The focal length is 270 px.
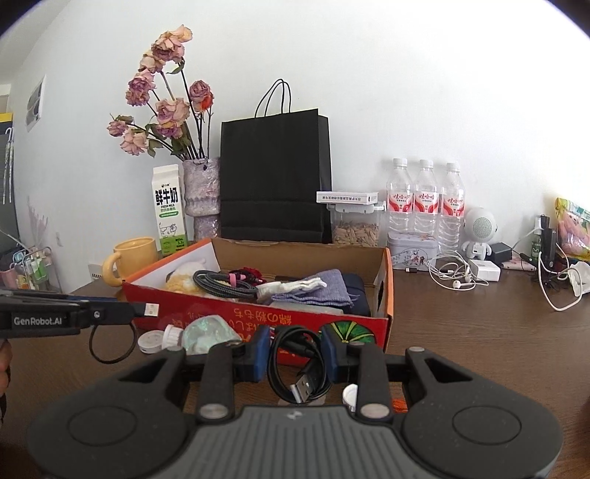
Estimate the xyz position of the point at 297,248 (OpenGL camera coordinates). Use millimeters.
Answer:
(3, 30, -468)

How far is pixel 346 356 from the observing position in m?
0.096

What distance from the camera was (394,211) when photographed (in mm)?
577

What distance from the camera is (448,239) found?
0.564 m

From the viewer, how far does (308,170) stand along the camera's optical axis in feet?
1.796

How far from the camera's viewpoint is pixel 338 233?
56.9cm

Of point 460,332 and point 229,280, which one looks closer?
point 460,332

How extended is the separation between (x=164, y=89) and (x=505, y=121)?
1.004m

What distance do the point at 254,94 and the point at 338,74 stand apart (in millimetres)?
231

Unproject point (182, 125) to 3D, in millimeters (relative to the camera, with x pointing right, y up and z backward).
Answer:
(-269, 336, -551)

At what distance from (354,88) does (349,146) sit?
6.06 inches

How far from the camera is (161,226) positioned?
64.3cm

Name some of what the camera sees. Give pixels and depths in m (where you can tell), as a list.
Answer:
- red cardboard box (384, 291)
- crumpled plastic bag (207, 331): 0.233 m
- coiled black USB cable (299, 368)
- seed container (356, 224): 0.552 m

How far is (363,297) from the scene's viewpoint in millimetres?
352

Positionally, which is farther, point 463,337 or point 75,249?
point 75,249

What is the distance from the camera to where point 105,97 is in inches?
30.88

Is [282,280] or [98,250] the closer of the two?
[282,280]

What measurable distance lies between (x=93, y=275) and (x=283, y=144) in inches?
47.58
